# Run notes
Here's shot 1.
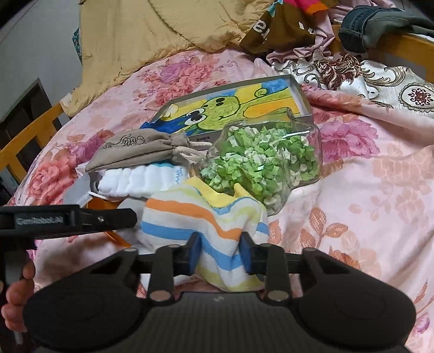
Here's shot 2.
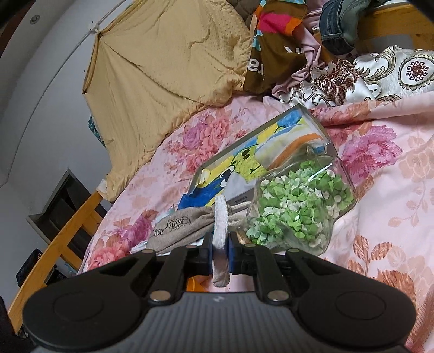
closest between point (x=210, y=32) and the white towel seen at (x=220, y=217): white towel seen at (x=220, y=217)
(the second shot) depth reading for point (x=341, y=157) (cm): 26.9
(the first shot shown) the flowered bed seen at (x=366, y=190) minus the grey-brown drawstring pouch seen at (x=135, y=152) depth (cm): -6.5
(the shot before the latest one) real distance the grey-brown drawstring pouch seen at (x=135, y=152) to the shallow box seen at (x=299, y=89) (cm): 35.1
